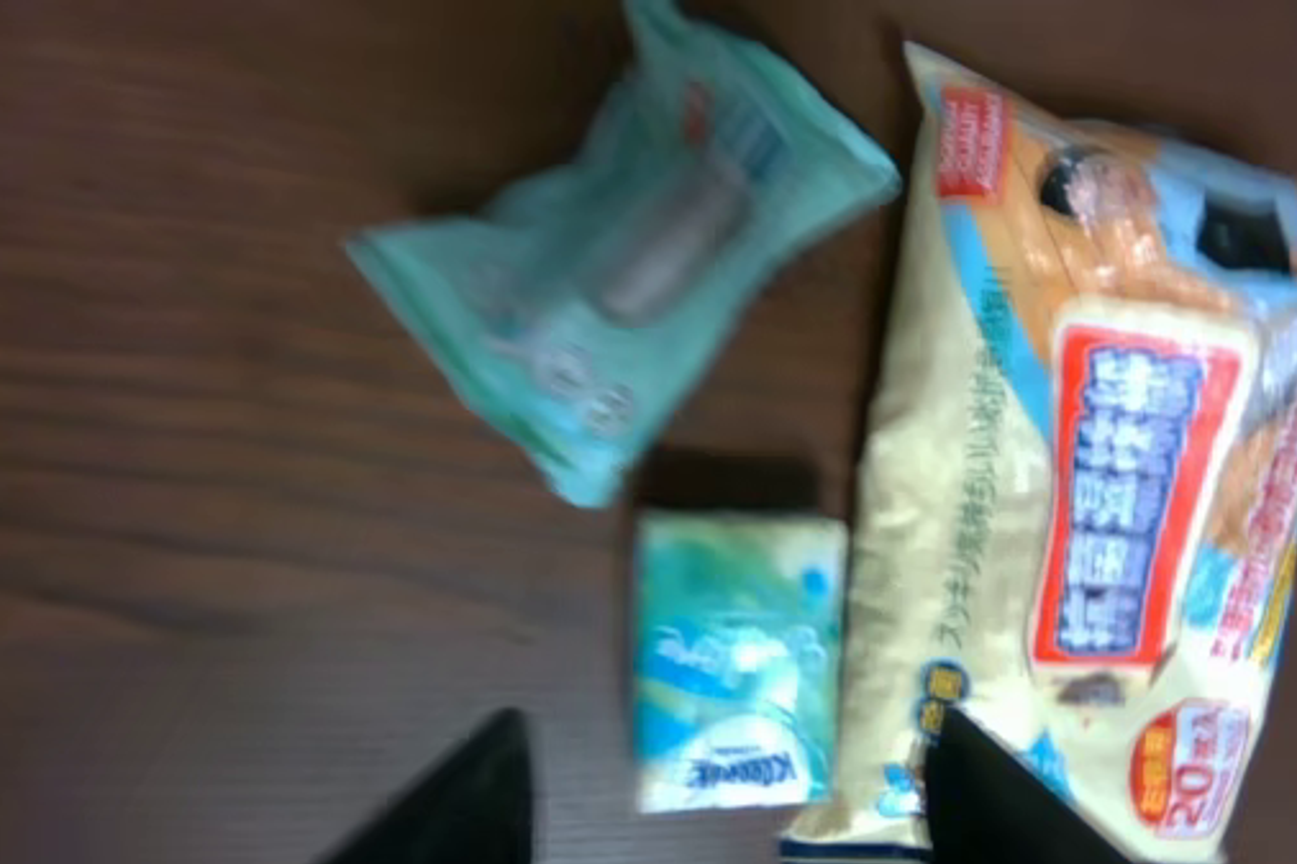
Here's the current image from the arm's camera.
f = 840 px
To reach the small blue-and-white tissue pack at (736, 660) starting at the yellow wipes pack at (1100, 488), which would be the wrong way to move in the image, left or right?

Right

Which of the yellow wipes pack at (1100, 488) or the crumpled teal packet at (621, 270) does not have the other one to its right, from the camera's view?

The yellow wipes pack

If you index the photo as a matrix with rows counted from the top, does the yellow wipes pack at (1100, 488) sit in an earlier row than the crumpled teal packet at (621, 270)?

No

